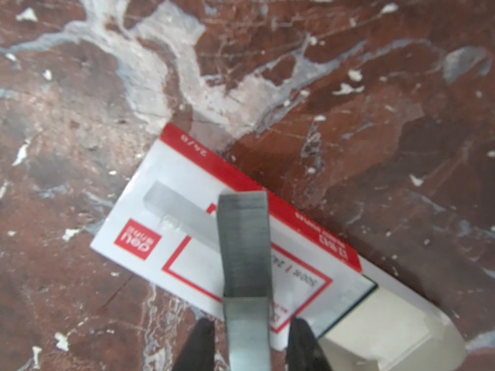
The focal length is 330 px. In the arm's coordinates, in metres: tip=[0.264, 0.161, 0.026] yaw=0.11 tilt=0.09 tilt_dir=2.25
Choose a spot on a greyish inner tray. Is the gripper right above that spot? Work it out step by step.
Greyish inner tray: pixel (390, 331)
Going straight down, the gripper lands at: (243, 333)
Error right in the picture ≈ 0.050 m
Error up in the picture ≈ -0.018 m
Picture right, in the arm's axes = (cos(yaw), sin(yaw)) = (cos(0.11), sin(0.11)) = (0.994, 0.110)
Picture up, in the arm's axes = (-sin(yaw), cos(yaw)) = (-0.110, 0.994)
Move = error right × picture right + error up × picture up = 0.050 × (0.994, 0.110) + (-0.018) × (-0.110, 0.994) = (0.052, -0.012) m
Target = tip + move = (0.264, 0.161) + (0.052, -0.012) = (0.316, 0.149) m
Distance to move = √(0.052² + (-0.012)²) = 0.053 m
Lined up (within 0.02 m)? 0.053 ≥ 0.02, so no
